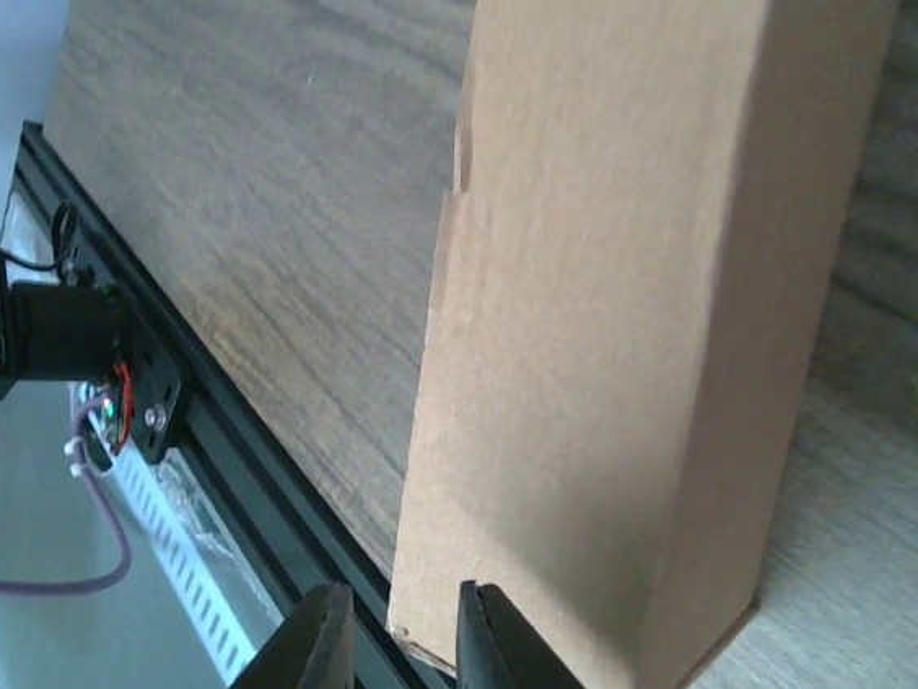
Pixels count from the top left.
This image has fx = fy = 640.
Prompt: Across and up/down, how far is the box at (660, 153) from where the TCP is pointing, in cm? Use signs: + is right and down.
Response: [3.9, -6.3]

Prompt: In the approach direction, what's the distance between the fingertips and the box at (660, 153), in cm?
Response: 3.4

